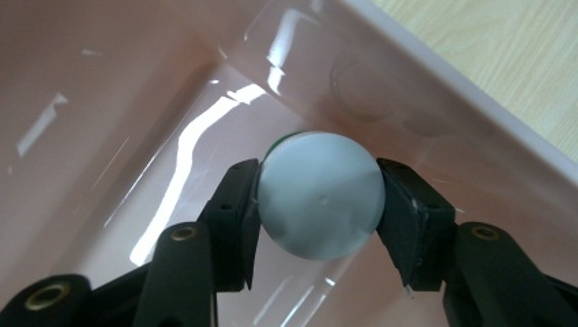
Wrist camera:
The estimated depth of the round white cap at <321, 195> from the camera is 9 centimeters.
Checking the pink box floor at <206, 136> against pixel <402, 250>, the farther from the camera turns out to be the pink box floor at <206, 136>.
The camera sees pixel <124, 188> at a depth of 17 centimeters.
